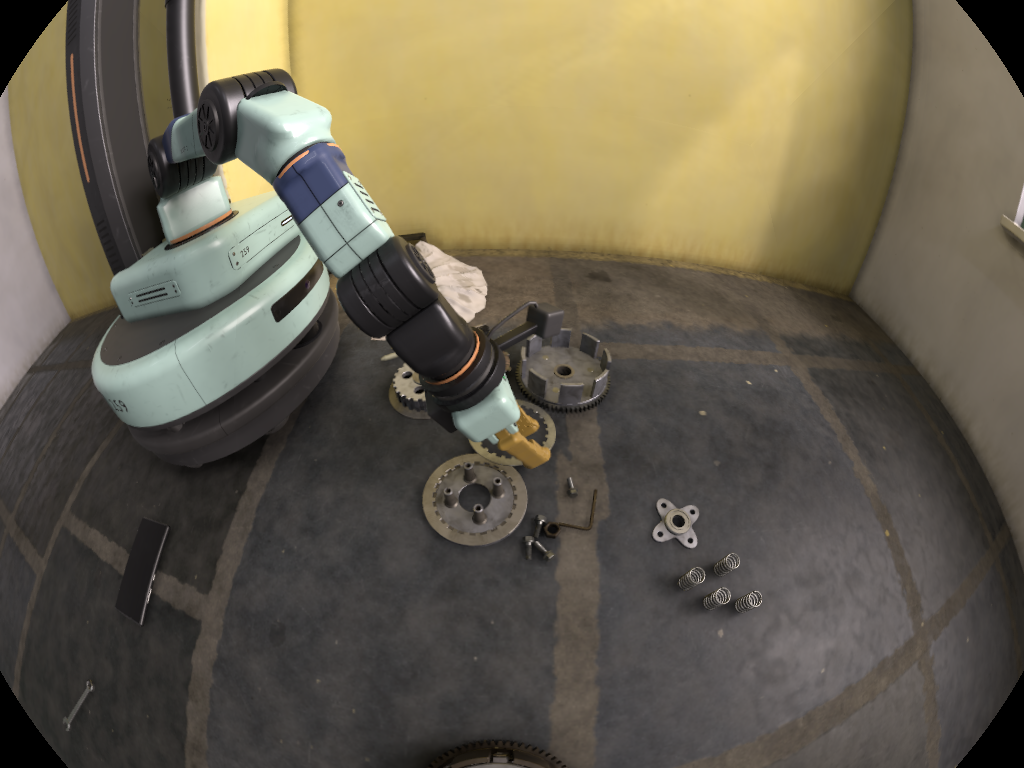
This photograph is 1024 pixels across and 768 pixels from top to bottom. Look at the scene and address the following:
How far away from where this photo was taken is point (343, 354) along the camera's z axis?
54.6 centimetres

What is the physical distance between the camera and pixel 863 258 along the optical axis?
2.505ft

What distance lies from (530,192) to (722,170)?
0.506m

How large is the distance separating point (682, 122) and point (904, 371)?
36.89 inches

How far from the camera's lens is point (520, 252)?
33.21 inches

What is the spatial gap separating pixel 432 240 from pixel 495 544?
75.5 cm

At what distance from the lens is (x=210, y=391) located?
28.9 centimetres

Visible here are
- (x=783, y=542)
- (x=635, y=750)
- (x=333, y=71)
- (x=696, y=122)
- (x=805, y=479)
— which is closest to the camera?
(x=635, y=750)

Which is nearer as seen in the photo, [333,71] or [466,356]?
[466,356]

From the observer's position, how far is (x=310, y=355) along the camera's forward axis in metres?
0.409

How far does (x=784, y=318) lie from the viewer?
685 millimetres

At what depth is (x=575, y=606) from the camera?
28.5cm

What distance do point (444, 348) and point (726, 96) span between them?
0.916m

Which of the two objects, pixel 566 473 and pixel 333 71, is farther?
pixel 333 71

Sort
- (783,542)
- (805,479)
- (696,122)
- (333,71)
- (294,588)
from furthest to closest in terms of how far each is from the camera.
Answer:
(696,122) > (333,71) > (805,479) > (783,542) > (294,588)

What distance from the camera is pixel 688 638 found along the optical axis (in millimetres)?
250

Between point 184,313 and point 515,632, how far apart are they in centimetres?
50.6

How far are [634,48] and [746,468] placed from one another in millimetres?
851

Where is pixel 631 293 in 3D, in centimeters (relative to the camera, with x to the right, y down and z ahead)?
(25.4, -19.3, 70.7)

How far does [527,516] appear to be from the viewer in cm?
35.6

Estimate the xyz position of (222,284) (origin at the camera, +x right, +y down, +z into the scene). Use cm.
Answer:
(-33.4, -11.5, 30.1)

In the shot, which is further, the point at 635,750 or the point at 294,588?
the point at 294,588

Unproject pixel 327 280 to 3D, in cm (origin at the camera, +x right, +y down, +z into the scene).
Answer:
(-27.3, -15.3, 46.0)
